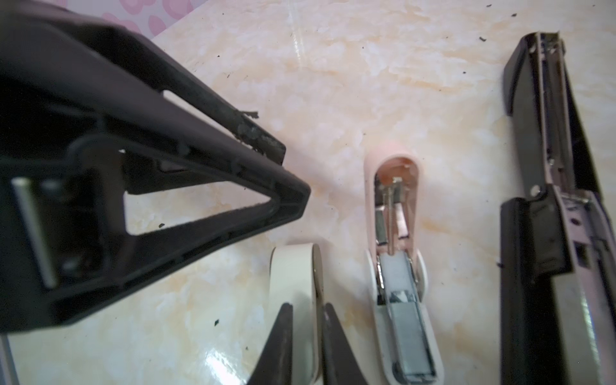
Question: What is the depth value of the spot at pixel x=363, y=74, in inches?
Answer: 8.9 in

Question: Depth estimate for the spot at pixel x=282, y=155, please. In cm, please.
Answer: 11.8 cm

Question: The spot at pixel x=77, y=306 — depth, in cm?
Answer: 5.7 cm

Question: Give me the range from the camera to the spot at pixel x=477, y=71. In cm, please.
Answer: 19.9 cm

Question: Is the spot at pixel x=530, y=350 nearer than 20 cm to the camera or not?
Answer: yep

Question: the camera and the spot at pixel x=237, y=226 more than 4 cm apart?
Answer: yep

